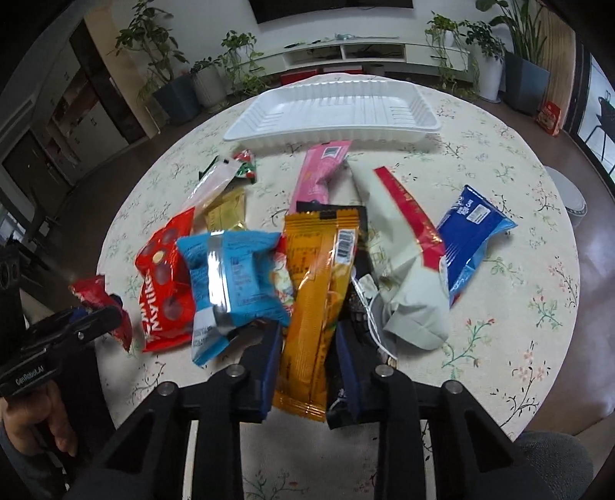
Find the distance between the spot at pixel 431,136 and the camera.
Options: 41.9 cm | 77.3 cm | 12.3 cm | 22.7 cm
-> 22.7 cm
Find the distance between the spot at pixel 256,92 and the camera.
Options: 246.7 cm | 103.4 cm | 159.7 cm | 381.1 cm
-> 159.7 cm
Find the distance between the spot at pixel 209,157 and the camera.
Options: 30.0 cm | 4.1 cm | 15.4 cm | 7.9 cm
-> 30.0 cm
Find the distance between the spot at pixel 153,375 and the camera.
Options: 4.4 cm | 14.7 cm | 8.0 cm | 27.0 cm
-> 14.7 cm
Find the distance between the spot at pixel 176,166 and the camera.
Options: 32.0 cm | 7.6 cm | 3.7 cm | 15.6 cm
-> 32.0 cm
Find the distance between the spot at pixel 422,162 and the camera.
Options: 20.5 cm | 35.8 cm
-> 20.5 cm
